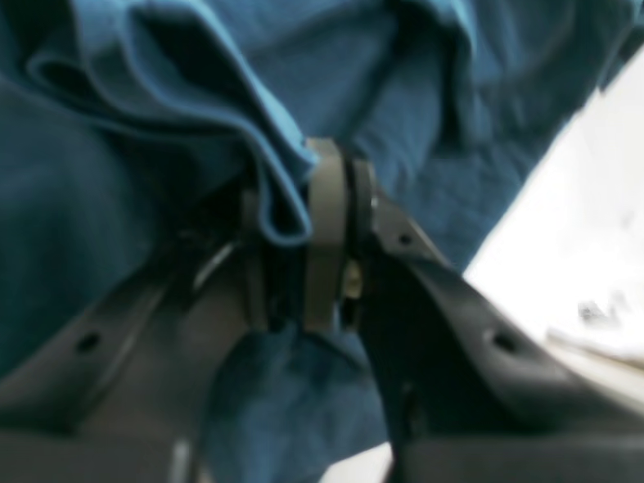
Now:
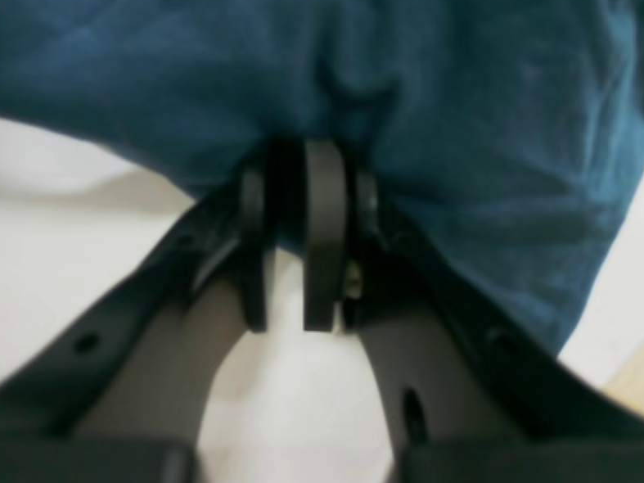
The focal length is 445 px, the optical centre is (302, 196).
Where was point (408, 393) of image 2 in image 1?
on the gripper
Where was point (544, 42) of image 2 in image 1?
hidden
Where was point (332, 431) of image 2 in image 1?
out of view
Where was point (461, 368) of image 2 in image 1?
on the gripper
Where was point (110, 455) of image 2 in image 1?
on the gripper
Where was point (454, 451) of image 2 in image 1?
on the gripper
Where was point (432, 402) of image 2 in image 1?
on the gripper
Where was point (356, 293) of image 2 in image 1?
on the gripper
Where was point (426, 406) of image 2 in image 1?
on the gripper
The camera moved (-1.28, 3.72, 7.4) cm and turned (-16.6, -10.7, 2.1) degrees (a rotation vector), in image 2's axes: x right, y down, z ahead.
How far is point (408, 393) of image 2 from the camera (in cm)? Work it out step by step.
Same point in image 1: it moves with the camera, so can't triangulate
Estimated depth: about 7.9 cm
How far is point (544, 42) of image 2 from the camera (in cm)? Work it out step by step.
Same point in image 1: hidden, so can't triangulate
Estimated depth: about 11.7 cm
